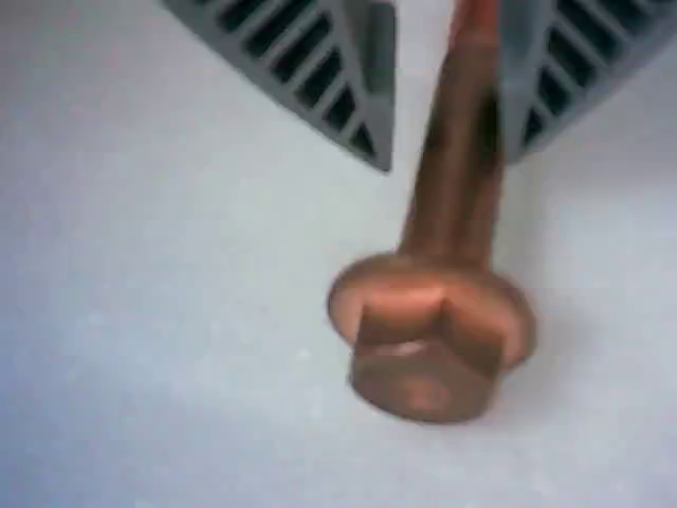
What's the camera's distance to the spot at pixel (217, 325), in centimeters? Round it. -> About 15 centimeters
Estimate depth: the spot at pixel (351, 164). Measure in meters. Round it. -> About 0.13 meters
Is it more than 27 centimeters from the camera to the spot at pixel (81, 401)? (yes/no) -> No
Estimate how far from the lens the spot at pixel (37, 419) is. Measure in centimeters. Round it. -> About 16 centimeters
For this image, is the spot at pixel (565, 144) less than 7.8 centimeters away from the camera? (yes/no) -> No
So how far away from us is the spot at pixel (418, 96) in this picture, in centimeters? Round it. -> About 13 centimeters
